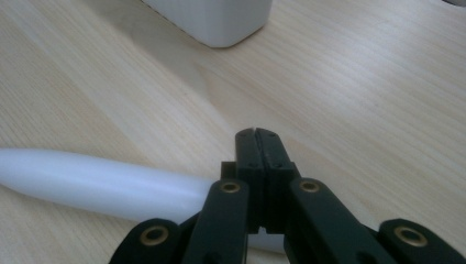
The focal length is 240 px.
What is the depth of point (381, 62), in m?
0.186
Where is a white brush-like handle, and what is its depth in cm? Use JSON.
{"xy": [126, 190], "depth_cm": 10.7}
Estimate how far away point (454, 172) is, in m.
0.141
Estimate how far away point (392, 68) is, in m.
0.183
